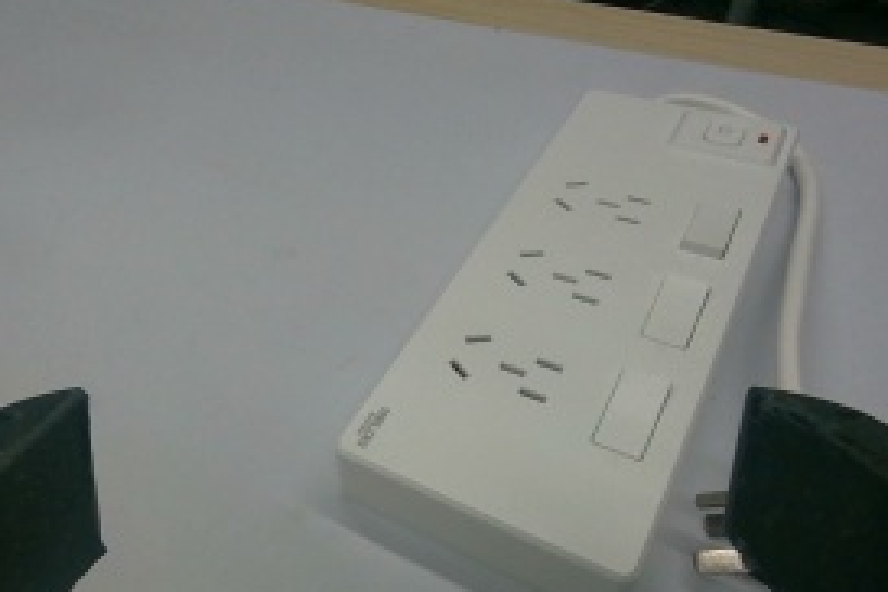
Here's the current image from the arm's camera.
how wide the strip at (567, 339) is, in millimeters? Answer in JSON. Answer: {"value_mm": 83}
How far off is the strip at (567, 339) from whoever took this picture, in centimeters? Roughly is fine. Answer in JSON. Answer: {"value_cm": 22}
